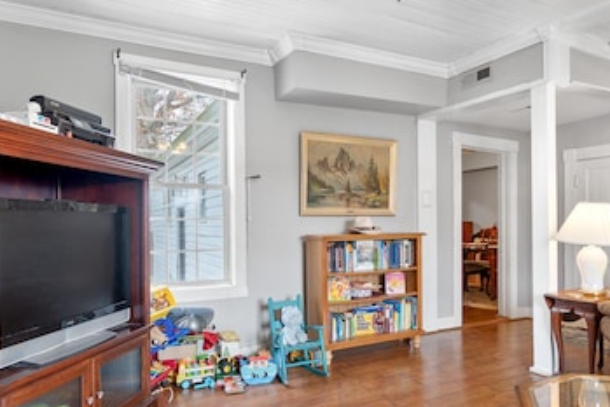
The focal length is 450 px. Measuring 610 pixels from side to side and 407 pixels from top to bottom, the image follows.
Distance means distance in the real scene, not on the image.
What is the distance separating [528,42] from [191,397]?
3541 millimetres

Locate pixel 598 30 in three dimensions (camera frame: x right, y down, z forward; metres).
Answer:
(2.20, -1.29, 3.33)

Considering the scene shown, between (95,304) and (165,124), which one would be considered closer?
(95,304)

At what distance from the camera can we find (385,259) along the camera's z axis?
3950 mm

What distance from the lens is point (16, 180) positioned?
2.52 metres

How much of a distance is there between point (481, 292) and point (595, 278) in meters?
4.30

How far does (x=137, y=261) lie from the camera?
9.07 feet

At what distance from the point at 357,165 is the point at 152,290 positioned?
2.08 meters

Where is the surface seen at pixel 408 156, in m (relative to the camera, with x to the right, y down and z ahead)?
(1.04, -0.46, 4.48)

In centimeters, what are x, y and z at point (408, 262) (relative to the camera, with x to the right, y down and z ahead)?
(95, 55, 404)

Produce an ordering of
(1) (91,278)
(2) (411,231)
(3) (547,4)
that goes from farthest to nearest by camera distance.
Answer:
(2) (411,231), (3) (547,4), (1) (91,278)

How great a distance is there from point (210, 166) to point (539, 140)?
2582 mm

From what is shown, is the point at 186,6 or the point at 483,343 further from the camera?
the point at 483,343

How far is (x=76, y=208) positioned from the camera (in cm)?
236

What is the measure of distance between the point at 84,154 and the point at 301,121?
6.96 ft

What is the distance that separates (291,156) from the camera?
392cm

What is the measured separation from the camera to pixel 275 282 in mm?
3820

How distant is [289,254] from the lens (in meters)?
3.88

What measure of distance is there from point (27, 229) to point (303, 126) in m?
2.42

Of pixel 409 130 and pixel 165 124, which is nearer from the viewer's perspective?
pixel 165 124

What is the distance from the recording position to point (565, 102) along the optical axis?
4.19m

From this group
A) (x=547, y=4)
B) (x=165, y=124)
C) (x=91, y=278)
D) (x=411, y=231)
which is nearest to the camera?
(x=91, y=278)

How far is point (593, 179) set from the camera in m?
4.71
